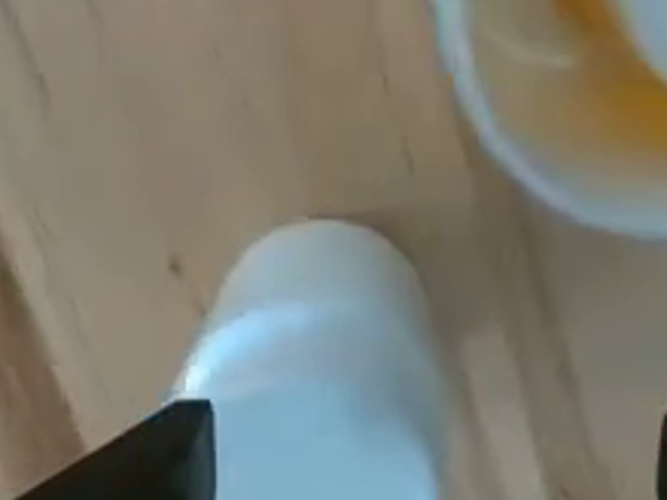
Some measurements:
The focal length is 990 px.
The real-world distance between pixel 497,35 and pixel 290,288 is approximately 2.5 in.
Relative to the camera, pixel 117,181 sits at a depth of 7.3 in.
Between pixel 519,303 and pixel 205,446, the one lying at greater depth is pixel 519,303.
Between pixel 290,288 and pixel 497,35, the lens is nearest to pixel 290,288.
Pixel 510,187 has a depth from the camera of 7.2 in.
